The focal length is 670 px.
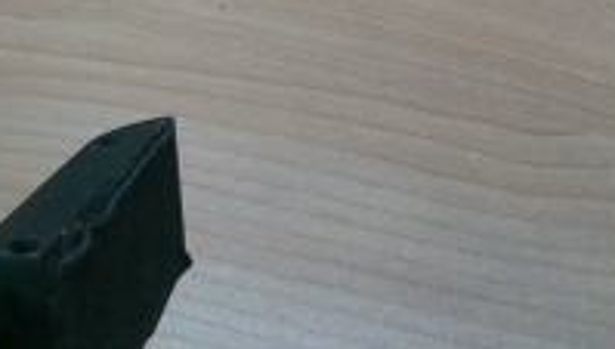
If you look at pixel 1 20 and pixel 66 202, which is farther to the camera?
pixel 1 20

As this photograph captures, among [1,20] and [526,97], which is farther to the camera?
[1,20]

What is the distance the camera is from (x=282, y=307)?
0.499ft

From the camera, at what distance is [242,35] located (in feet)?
0.65

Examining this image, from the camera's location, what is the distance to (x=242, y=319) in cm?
15.1

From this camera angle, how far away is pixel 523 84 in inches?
7.01

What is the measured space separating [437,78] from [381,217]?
1.81 inches

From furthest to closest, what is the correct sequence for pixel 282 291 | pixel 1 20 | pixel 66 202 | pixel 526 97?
pixel 1 20 > pixel 526 97 > pixel 282 291 > pixel 66 202

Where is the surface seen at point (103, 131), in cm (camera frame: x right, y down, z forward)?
(-5.3, -1.2, 18.2)

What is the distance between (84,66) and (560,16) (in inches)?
5.48

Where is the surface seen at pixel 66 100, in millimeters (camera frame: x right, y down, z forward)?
(-66, -21, 190)

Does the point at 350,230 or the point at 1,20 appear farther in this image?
the point at 1,20

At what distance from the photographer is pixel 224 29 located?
0.20m

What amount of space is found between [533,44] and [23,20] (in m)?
0.15

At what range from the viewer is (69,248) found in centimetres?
7.2

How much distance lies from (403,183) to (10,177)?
0.324 ft

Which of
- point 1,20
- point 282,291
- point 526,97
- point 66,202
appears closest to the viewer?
point 66,202

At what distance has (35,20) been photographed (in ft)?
0.68

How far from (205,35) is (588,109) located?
0.362 ft

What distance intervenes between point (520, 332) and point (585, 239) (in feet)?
0.09

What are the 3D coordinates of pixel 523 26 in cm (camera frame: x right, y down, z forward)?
(6.4, -4.3, 19.0)

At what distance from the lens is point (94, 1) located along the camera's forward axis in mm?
211

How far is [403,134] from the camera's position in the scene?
6.82 inches
